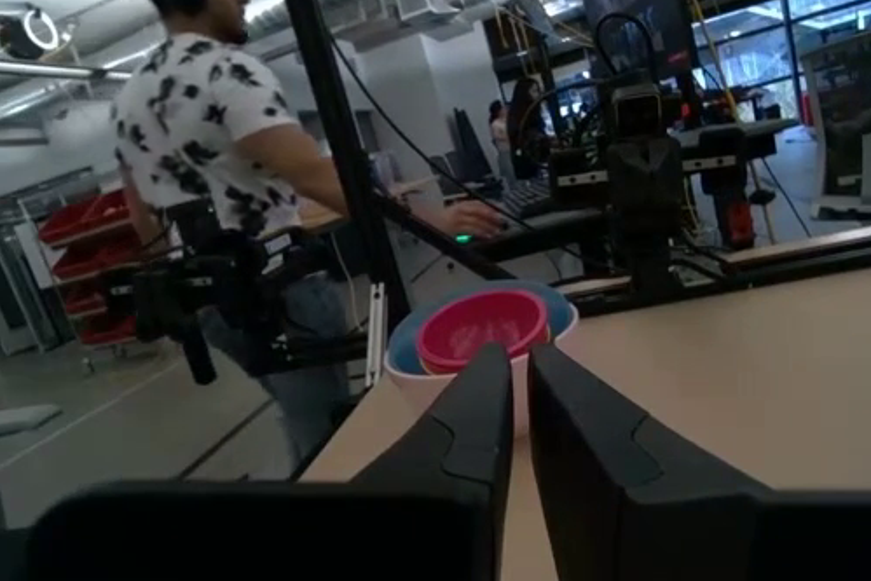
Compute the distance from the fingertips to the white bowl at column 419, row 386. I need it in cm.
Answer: 37.0 cm from the fingertips.
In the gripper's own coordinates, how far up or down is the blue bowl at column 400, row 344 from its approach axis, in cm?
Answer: It's 19.9 cm down.
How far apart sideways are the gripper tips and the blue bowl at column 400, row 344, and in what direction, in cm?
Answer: 6.8 cm left, more or less.
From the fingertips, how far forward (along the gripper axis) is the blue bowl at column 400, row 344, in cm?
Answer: Looks like 38.2 cm.
